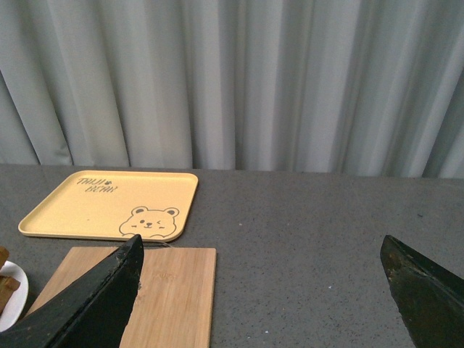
(1) What two moves in the plane normal to the approach direction would put the TCP in line with the plate at (15, 306) (cm)?
Solution: left by 30 centimeters, down by 27 centimeters
(2) How far is it, along the gripper's heading, from the fingertips to the plate at (15, 306) (cm)?
Solution: 17 centimeters
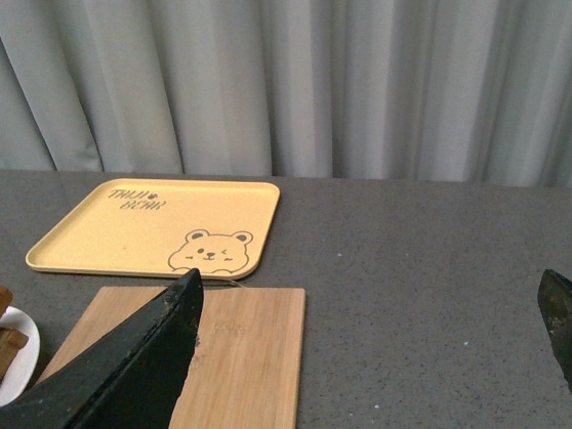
(3) What two moves in the plane normal to the approach direction would put the TCP in line with the plate at (18, 373) (cm)?
Solution: left by 30 centimeters, down by 27 centimeters
(4) How far is it, along the gripper's heading, from the fingertips to the plate at (18, 373) (cm)?
Solution: 17 centimeters
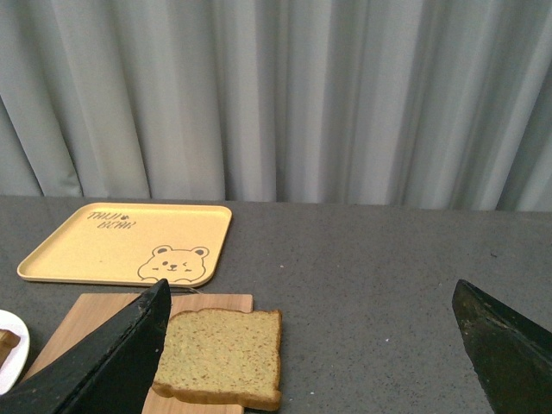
(5) What two moves in the plane normal to the approach direction would put the TCP in line with the plate at (15, 358) (cm)?
Solution: left by 30 centimeters, down by 27 centimeters
(6) How far is it, along the gripper's heading, from the fingertips to the plate at (15, 358) (cm)?
Solution: 17 centimeters
